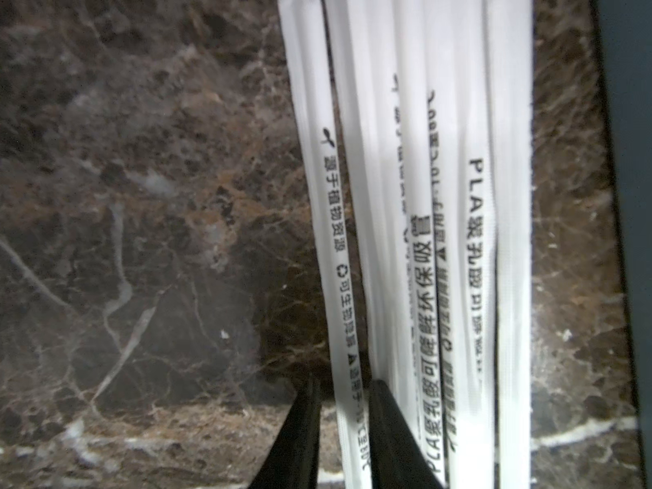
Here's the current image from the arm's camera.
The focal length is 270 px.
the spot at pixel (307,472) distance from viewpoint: 7.1 cm
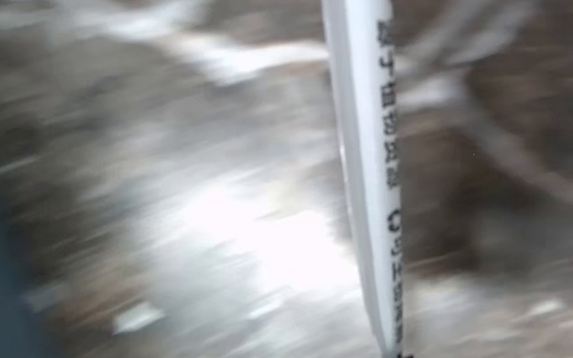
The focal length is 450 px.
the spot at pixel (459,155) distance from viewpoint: 9.7 cm
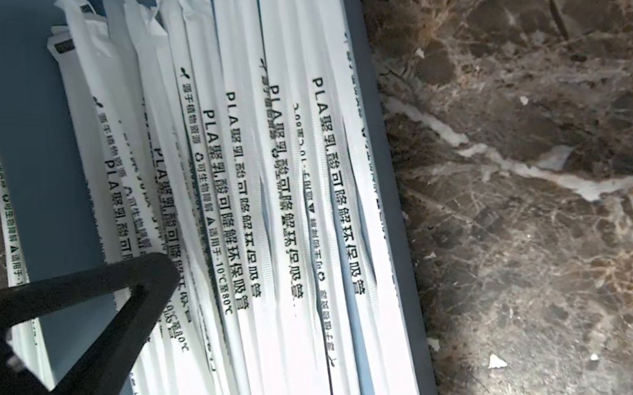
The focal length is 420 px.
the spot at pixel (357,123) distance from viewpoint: 18.0 cm
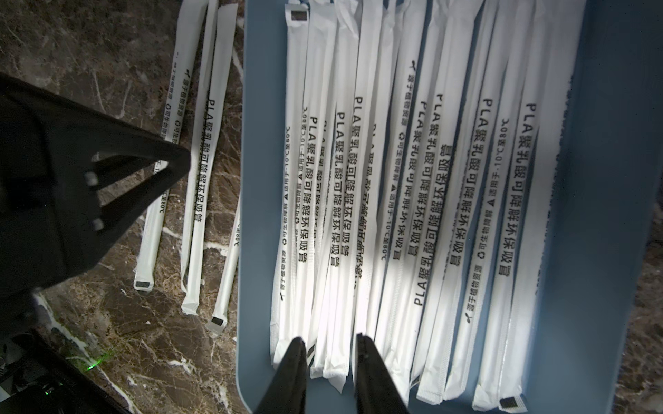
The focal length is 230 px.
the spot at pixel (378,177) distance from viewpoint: 14.7 cm
